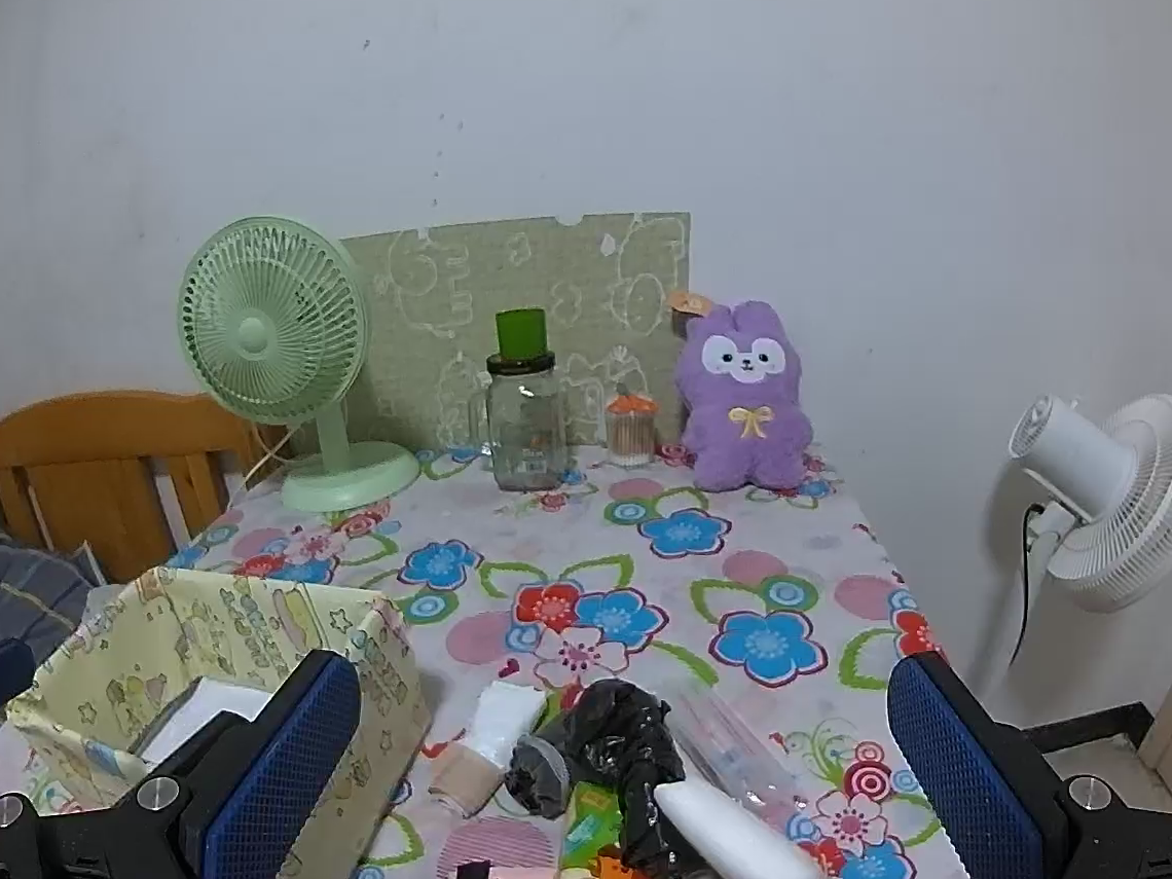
Which way should the wrist shift in the image, right or left, to go from hovering above the green desk fan to hovering above the purple plush toy?
=> right
Which way would a fan aimed from the purple plush toy at the green desk fan push the air, right or left as seen by the camera?
=> left
